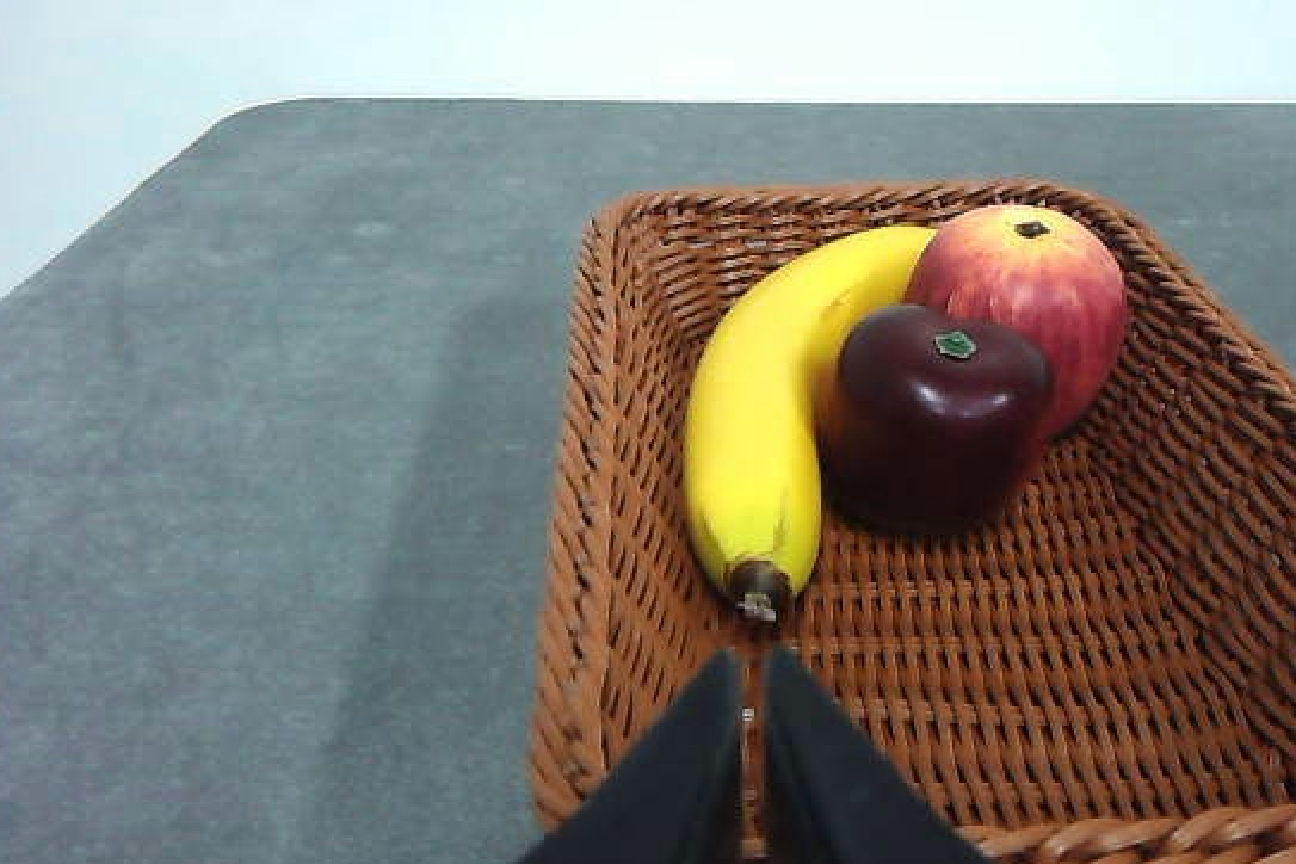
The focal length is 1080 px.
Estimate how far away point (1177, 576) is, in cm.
29.4
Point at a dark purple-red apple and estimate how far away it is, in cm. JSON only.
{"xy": [936, 421], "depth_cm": 27.4}
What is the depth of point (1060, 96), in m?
0.707
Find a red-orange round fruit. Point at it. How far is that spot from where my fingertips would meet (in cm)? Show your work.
Where the fingertips would meet: pixel (761, 681), depth ~ 12.3 cm
Red-orange round fruit: pixel (1032, 289), depth ~ 31.3 cm
Ahead = object depth - fingertip depth = 31.3 - 12.3 = 19.0 cm
Right of the fingertips ~ 8.0 cm
Down from the fingertips ~ -6.8 cm
Total distance = sqrt(ahead**2 + right**2 + down**2) = sqrt(19.0**2 + 8.0**2 + (-6.8)**2) = 21.7 cm
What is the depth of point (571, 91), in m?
0.687
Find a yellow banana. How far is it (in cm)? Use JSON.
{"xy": [760, 421], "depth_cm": 28.9}
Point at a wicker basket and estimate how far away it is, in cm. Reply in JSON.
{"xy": [1213, 636], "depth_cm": 27.5}
